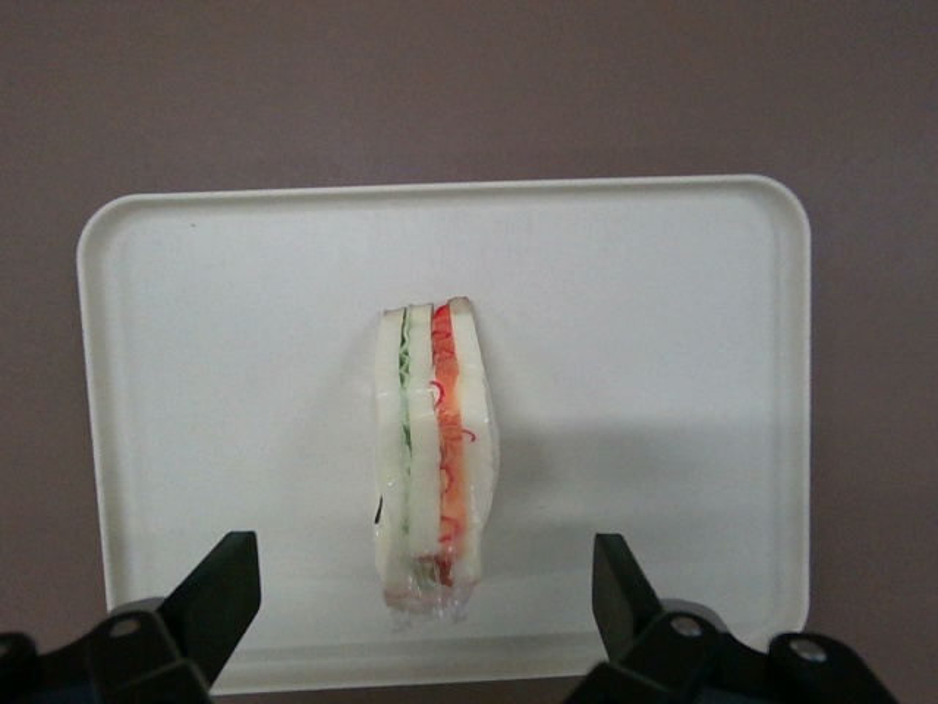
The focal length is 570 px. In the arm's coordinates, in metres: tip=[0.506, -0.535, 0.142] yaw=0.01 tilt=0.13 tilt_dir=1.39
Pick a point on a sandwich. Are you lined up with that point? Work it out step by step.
Sandwich: pixel (433, 449)
Spot straight below the gripper: (437, 487)
Gap right in the picture ~ -0.002 m
Gap up in the picture ~ 0.014 m
Picture right, in the arm's axes = (cos(yaw), sin(yaw)) = (cos(0.01), sin(0.01)) = (1.000, 0.010)
Picture up, in the arm's axes = (-sin(yaw), cos(yaw)) = (-0.010, 1.000)
Move = gap right * picture right + gap up * picture up = -0.002 * (1.000, 0.010) + 0.014 * (-0.010, 1.000) = (-0.002, 0.014) m
Target = tip + move = (0.506, -0.535) + (-0.002, 0.014) = (0.504, -0.521) m
Distance to move = sqrt((-0.002)**2 + 0.014**2) = 0.014 m
Lined up (within 0.02 m)? 0.014 < 0.02, so yes
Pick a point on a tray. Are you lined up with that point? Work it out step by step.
Tray: pixel (658, 323)
Spot straight below the gripper: (437, 487)
Gap right in the picture ~ 0.117 m
Gap up in the picture ~ 0.064 m
Picture right, in the arm's axes = (cos(yaw), sin(yaw)) = (cos(0.01), sin(0.01)) = (1.000, 0.010)
Picture up, in the arm's axes = (-sin(yaw), cos(yaw)) = (-0.010, 1.000)
Move = gap right * picture right + gap up * picture up = 0.117 * (1.000, 0.010) + 0.064 * (-0.010, 1.000) = (0.116, 0.065) m
Target = tip + move = (0.506, -0.535) + (0.116, 0.065) = (0.622, -0.470) m
Distance to move = sqrt(0.116**2 + 0.065**2) = 0.133 m
Lined up (within 0.02 m)? 0.133 >= 0.02, so no
